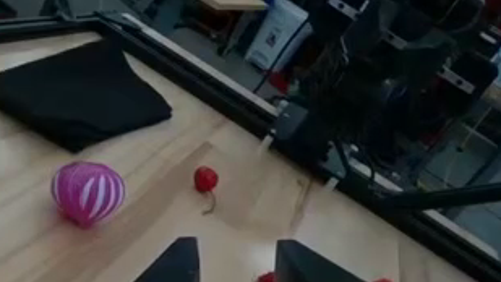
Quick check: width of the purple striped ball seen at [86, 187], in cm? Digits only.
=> 4.9
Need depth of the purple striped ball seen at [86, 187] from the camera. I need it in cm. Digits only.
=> 37.9
